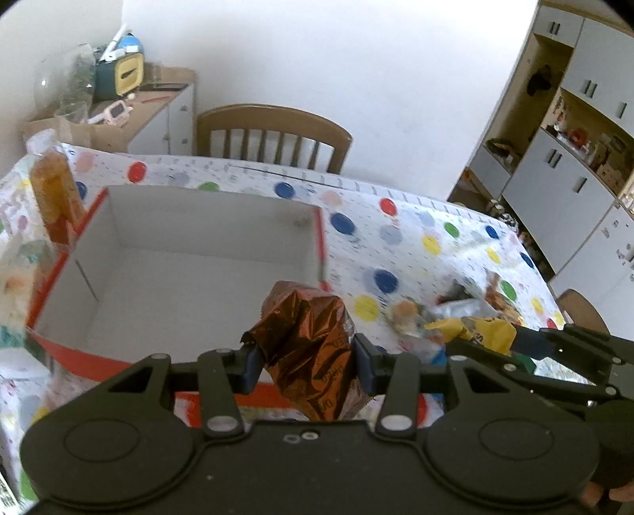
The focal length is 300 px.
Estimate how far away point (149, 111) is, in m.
0.627
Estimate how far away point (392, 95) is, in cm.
100.7
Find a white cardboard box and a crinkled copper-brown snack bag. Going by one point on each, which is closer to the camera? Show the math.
White cardboard box: pixel (172, 270), depth ≈ 36.2 cm
Crinkled copper-brown snack bag: pixel (304, 331), depth ≈ 12.6 cm
Comparison: 12.6 < 36.2
Closer: crinkled copper-brown snack bag
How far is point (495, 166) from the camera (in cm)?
234.1
